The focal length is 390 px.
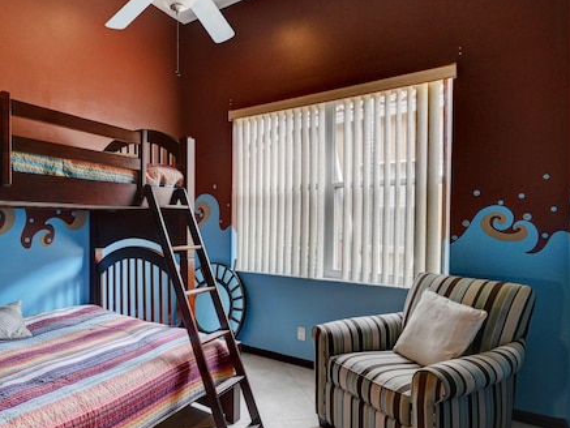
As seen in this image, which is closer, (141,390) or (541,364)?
(141,390)

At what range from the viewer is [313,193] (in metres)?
3.22

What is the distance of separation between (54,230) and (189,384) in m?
1.70

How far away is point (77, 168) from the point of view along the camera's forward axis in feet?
6.21

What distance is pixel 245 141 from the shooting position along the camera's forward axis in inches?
140

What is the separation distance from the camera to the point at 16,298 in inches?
101

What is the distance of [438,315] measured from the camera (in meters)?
2.22

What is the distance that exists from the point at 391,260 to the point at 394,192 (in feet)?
1.60

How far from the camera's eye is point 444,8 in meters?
2.83

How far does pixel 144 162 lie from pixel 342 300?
1.84 metres

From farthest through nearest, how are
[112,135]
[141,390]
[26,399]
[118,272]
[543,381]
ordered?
[118,272] → [543,381] → [112,135] → [141,390] → [26,399]

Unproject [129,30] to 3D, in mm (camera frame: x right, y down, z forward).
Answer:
(-1396, -1638, 3393)

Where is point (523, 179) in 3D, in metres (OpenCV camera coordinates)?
(1.44, -0.21, 2.60)

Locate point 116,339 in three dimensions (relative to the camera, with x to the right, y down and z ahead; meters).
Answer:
(-0.97, 0.72, 2.14)

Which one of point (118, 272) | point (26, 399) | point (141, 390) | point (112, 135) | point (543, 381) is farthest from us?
point (118, 272)

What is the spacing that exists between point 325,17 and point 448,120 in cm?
130

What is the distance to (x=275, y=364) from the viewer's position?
3.30 meters

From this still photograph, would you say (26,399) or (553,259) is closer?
(26,399)

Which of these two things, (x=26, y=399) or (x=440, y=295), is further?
(x=440, y=295)

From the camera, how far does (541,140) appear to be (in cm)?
255

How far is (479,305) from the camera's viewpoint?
88.9 inches

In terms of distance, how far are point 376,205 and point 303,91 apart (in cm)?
114

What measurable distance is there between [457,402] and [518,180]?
1488mm
